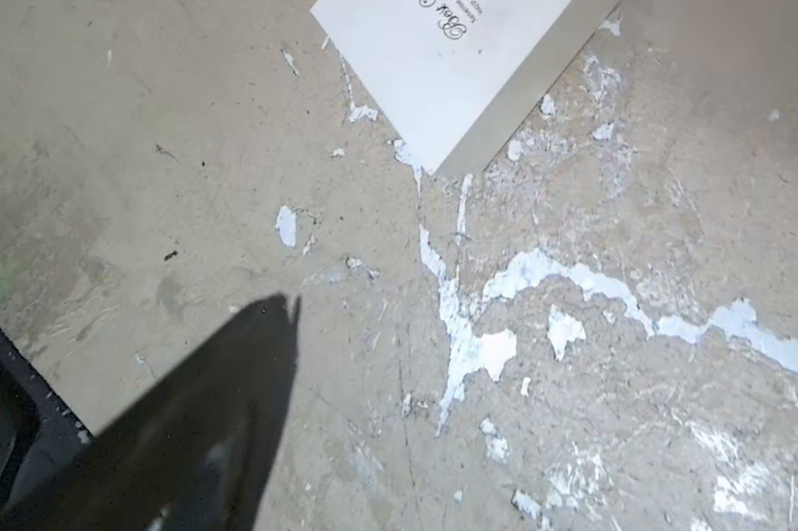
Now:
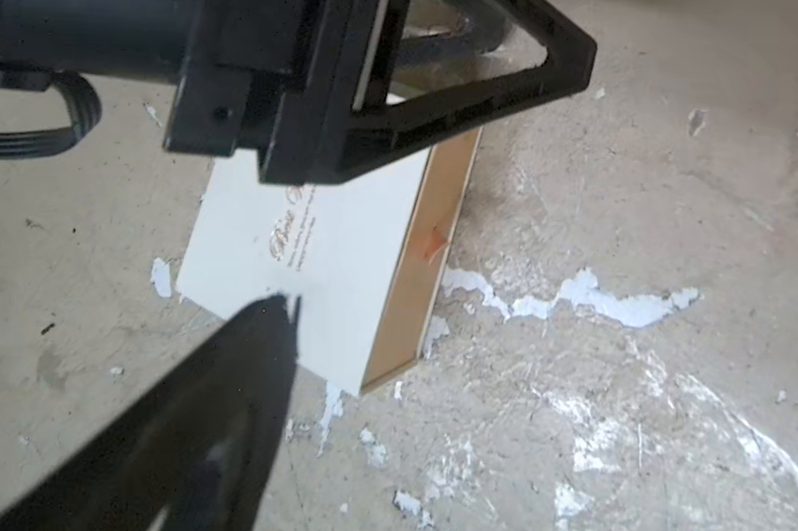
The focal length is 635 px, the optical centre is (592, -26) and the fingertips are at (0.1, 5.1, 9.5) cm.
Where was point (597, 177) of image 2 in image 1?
[764, 204]
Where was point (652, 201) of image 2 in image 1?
out of view
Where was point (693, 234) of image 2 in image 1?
out of view
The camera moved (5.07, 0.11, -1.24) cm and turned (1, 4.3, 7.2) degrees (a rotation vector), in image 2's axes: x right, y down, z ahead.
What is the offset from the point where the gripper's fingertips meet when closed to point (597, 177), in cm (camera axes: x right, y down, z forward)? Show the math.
Same point in image 1: (764, 204)
Lens distortion: small
Corrected for the turn = (764, 204) rotated by (-1, -4.3, -7.2) degrees = (742, 192)
Shift in x = 742 − 597 = 145 px
Pixels from centre = 742 − 592 = 150 px
Depth = (focal length × move right − pixels from centre × move ahead) ÷ shift = (635 × 5.07 − 150 × (-1.24)) ÷ 145 = (3219.45 − (-186)) ÷ 145 = 3405.45 ÷ 145 = 23.5 cm
Right of the camera ≈ 0.2 cm
Down from the camera ≈ 7.0 cm
Offset = (right, down, depth) − fingertips = (0.2, 7.0, 23.5) − (0.1, 5.1, 9.5) = (0.1, 1.9, 14.0) cm
If I closed now, would that point be between the fingertips? no
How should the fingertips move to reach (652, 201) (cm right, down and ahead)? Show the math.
Same point in image 1: out of view, so can't triangulate
Depth ≈ 23.0 cm
Right of the camera ≈ 2.1 cm
Down from the camera ≈ 7.7 cm
Offset = (right, down, depth) − fingertips = (2.1, 7.7, 23.0) − (0.1, 5.1, 9.5) = (2.0, 2.6, 13.5) cm
If I closed now, would that point be between the fingertips? no
